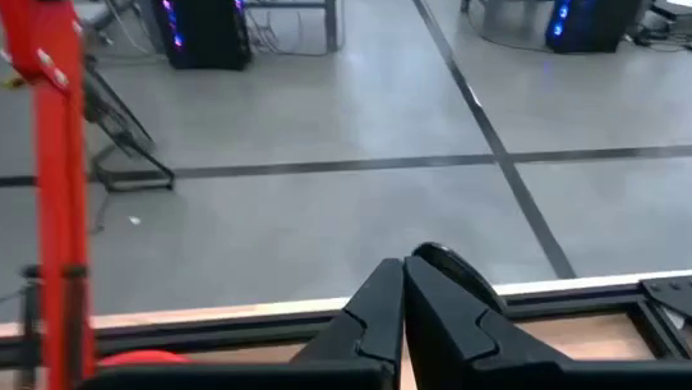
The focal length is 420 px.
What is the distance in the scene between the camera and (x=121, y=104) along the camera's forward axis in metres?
1.559

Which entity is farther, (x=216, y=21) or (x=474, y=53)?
(x=474, y=53)

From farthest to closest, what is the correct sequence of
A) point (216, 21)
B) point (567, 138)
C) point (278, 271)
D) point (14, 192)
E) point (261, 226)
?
point (216, 21) > point (567, 138) > point (14, 192) > point (261, 226) > point (278, 271)

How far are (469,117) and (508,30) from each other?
4.432 feet

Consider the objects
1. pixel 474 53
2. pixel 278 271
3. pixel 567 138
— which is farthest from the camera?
pixel 474 53

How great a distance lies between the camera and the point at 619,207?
1.684 m

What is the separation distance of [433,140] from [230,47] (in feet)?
4.438

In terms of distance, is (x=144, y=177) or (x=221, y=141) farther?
(x=221, y=141)

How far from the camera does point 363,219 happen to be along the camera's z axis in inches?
64.94

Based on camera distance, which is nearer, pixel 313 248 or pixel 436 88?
pixel 313 248

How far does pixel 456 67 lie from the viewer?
8.715 feet

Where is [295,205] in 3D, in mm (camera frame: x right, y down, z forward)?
(-204, 42, 1718)

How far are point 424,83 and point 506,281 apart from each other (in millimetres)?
1459

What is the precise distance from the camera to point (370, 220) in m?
1.643

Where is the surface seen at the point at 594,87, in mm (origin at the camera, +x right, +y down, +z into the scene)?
(1522, -658, 2454)

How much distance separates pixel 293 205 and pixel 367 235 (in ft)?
1.134

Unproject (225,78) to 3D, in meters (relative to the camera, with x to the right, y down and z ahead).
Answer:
(-0.722, -0.699, 2.540)

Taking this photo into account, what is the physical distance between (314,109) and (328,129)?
208 mm

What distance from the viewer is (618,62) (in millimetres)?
2697

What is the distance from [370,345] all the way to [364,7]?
371.9 cm

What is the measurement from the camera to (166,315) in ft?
1.227

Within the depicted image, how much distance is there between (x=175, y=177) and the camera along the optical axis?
6.025ft

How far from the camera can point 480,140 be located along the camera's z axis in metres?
2.057
